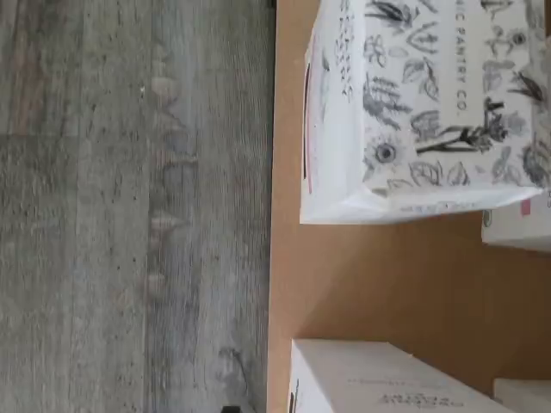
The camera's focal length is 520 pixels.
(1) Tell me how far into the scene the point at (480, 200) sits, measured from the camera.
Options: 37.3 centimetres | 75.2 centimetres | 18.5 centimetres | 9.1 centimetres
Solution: 18.5 centimetres
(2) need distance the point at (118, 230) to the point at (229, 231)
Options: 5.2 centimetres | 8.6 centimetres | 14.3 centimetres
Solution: 8.6 centimetres
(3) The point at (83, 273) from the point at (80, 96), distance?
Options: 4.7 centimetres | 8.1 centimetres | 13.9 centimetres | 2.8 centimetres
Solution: 13.9 centimetres
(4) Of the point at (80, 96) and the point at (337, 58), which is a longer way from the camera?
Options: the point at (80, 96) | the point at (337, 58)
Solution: the point at (80, 96)
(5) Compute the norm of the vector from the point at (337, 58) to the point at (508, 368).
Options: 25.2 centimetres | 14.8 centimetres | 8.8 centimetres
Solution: 25.2 centimetres
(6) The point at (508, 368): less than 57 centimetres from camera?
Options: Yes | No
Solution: Yes
